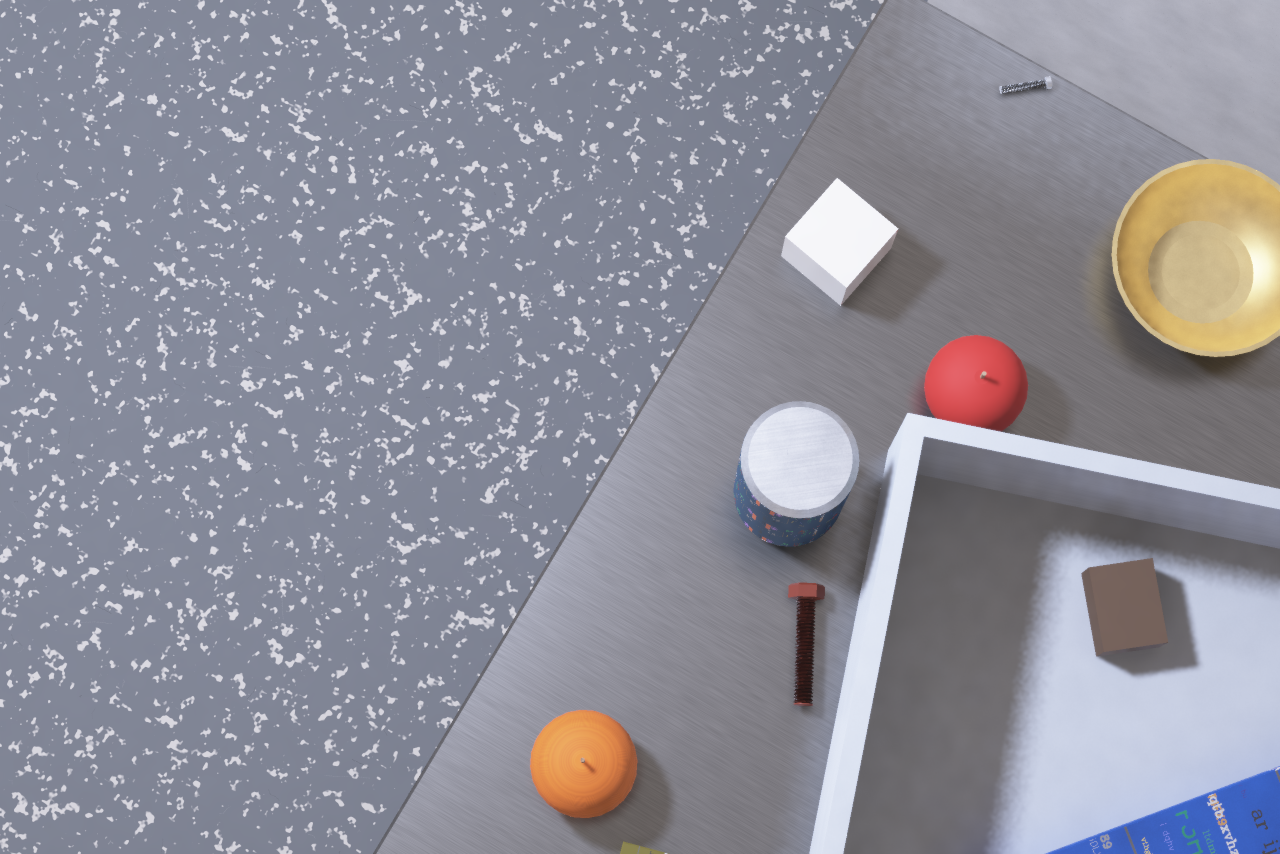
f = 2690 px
the cube located at 838,241 camera depth: 159 cm.
the can located at 795,473 camera depth: 149 cm.
the bowl located at 1202,257 camera depth: 163 cm.
the bolt located at 805,638 camera depth: 158 cm.
pixel 817,506 camera depth: 149 cm.
pixel 898,556 camera depth: 148 cm.
